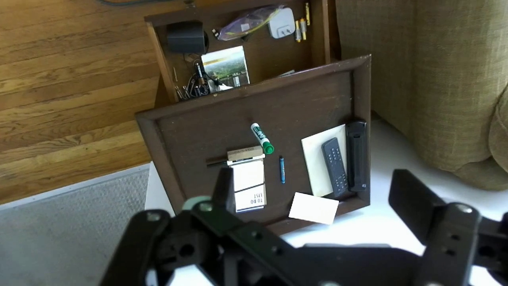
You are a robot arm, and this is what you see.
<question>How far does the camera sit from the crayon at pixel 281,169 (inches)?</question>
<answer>28 in</answer>
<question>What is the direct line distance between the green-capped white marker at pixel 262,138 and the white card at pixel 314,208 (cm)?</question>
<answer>31 cm</answer>
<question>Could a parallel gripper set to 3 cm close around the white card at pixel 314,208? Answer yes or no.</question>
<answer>no</answer>
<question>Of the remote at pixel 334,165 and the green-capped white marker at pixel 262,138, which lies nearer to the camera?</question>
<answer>the green-capped white marker</answer>
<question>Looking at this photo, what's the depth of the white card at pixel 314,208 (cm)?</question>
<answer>79 cm</answer>
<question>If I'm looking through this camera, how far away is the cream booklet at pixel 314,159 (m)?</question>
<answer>0.73 m</answer>
